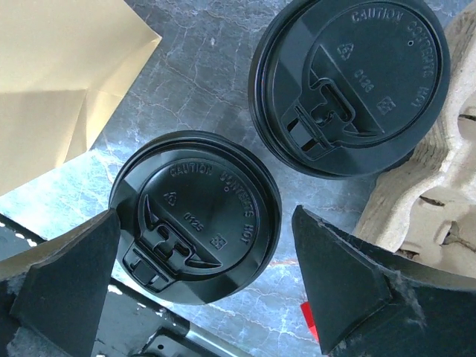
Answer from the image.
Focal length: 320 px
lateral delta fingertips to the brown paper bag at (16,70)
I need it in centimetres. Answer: Left 6.8 centimetres
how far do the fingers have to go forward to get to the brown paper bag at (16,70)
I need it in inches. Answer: Approximately 0.9 inches
